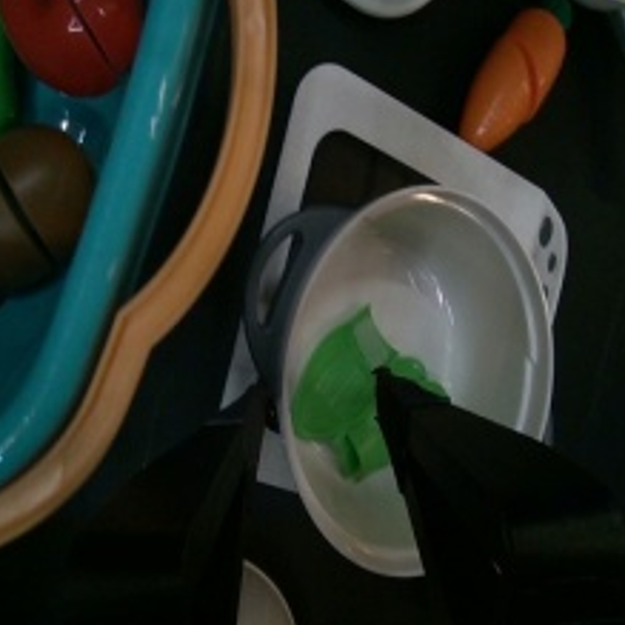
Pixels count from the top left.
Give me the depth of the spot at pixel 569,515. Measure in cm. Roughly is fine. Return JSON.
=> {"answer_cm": 7}
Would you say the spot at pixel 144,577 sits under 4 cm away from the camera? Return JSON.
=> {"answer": false}
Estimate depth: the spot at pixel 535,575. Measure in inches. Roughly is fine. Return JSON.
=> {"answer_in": 3}
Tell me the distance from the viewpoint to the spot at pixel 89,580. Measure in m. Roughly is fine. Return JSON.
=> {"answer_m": 0.07}
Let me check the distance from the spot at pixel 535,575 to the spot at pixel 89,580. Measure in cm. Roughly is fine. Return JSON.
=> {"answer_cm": 7}
